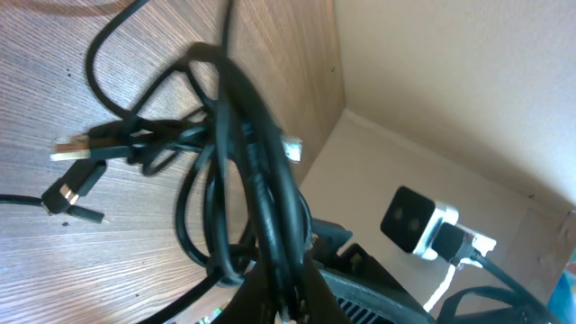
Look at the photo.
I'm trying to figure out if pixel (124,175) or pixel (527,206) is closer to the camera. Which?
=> Should be pixel (124,175).
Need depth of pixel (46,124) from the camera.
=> It's roughly 21.2 centimetres from the lens.
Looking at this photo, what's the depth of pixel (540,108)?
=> Depth: 49.2 centimetres.
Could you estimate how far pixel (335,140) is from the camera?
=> That's 102.2 centimetres.
